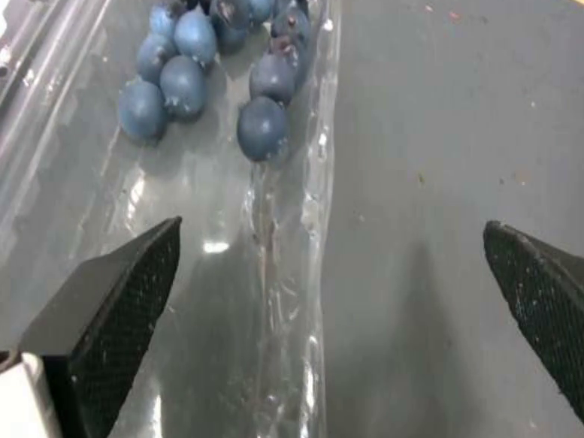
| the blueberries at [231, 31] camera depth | 17.2 cm |
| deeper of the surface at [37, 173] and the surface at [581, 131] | The surface at [581, 131] |
